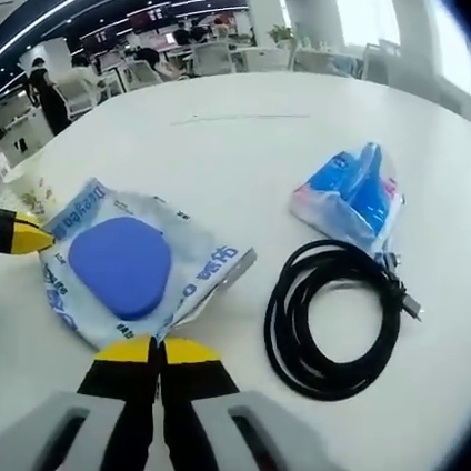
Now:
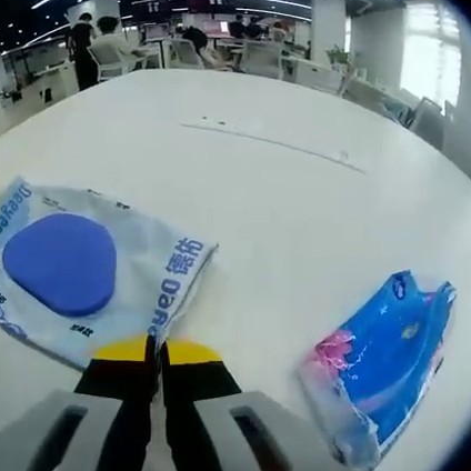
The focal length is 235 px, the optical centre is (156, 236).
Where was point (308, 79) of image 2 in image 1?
[258, 64]
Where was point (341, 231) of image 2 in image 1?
[293, 149]
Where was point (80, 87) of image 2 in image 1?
[52, 128]
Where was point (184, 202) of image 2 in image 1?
[191, 161]
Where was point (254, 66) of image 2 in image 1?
[207, 67]
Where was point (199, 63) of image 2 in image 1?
[157, 79]
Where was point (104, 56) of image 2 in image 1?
[71, 90]
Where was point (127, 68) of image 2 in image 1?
[94, 98]
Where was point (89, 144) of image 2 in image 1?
[106, 153]
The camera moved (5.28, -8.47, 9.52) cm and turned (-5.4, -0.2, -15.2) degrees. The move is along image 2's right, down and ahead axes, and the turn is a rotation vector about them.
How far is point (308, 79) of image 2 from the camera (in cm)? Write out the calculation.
Same point in image 1: (258, 64)
Lens distortion: too large to triangulate
Depth by eye ≈ 177.2 cm
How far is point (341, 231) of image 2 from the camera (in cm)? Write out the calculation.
Same point in image 1: (293, 149)
Lens distortion: too large to triangulate
Depth by eye ≈ 16.0 cm
